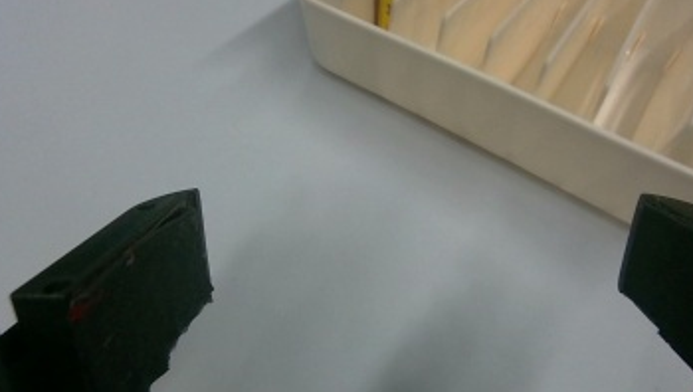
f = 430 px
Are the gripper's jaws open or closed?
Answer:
The jaws are open, with a wide gap between them.
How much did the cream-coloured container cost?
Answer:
The photo doesn't show what it cost, so I can't tell.
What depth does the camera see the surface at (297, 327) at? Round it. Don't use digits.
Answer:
seventeen centimetres
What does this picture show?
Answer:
Two dark gripper jaws are held over a pale grey surface, with part of a cream container with upright dividers at the top right.
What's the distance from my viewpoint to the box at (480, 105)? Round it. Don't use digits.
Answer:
nineteen centimetres
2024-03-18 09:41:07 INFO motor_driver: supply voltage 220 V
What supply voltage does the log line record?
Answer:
220 V
